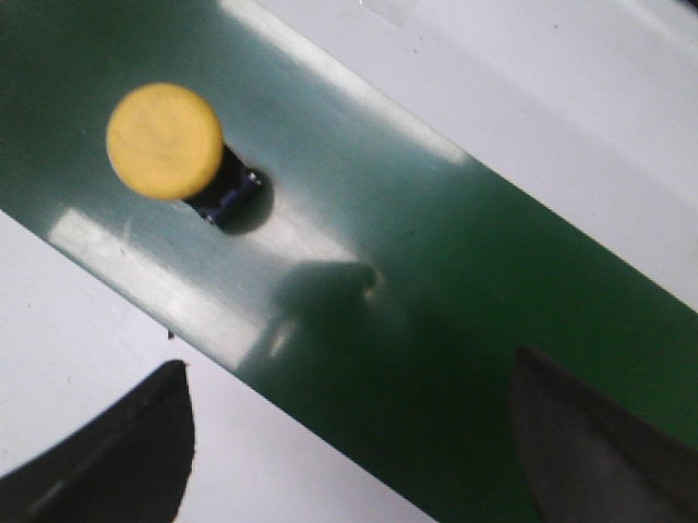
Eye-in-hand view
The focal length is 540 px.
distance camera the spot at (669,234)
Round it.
I'd estimate 32 cm.
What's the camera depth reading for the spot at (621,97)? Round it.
It's about 33 cm away.
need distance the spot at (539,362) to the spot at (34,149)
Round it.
25 cm or so.
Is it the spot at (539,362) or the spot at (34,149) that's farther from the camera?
The farther one is the spot at (34,149).
